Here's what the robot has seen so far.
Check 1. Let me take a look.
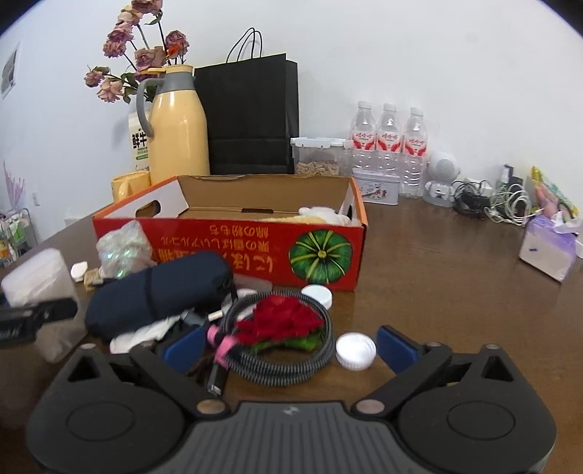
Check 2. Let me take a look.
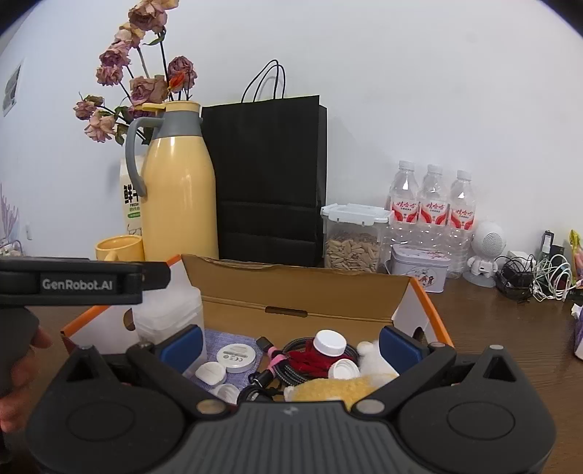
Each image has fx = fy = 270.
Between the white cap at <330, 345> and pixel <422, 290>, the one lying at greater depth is pixel <422, 290>.
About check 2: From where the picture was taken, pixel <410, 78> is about 43.6 cm away.
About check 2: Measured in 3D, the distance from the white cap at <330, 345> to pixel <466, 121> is 54.5 cm.
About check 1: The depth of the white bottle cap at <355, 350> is 18.9 cm.
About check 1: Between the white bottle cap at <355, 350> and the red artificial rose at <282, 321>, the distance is 5.9 cm.
